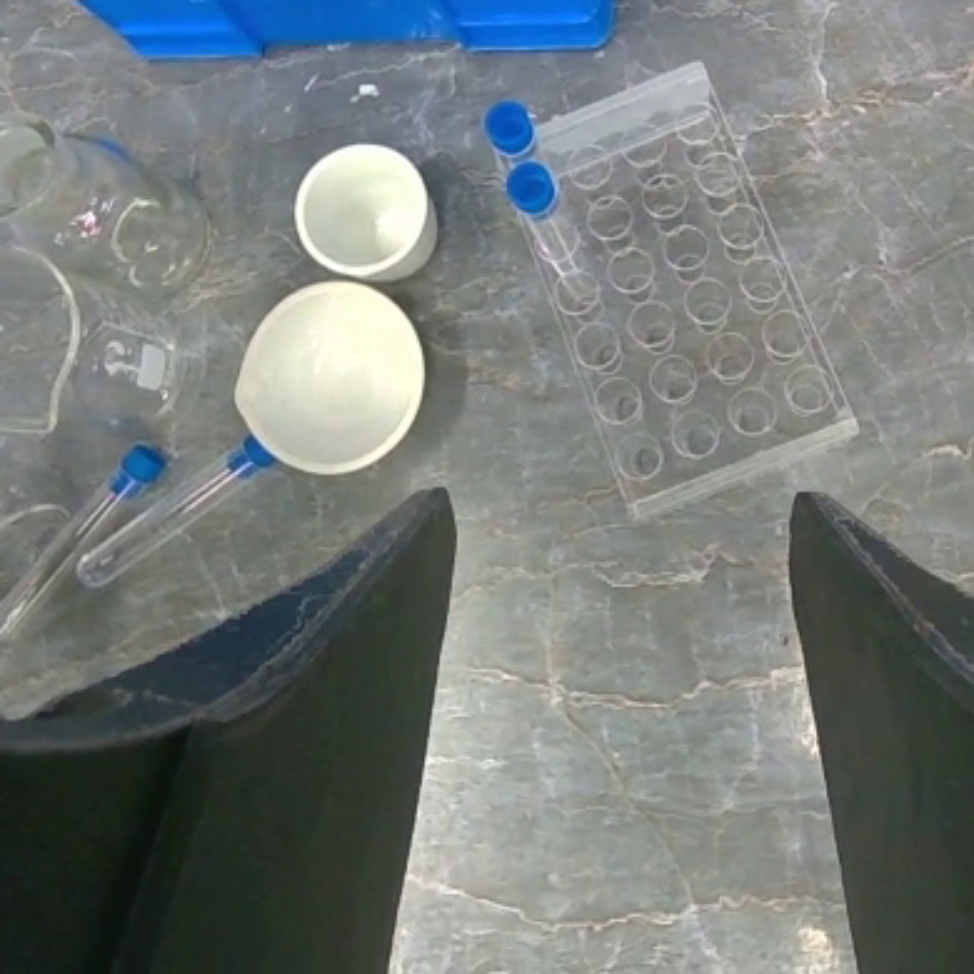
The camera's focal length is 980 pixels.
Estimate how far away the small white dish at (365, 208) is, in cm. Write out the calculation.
Actual size ≈ 4.9 cm
Edge pixels: (295, 213), (435, 213)
Size in pixels = 435 − 295 = 140 px
Distance from the camera = focal length × actual size / size in pixels = 980 × 4.9 / 140 = 34.3 cm
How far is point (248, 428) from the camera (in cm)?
35.2
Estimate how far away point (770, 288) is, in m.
0.34
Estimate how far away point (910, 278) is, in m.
0.34
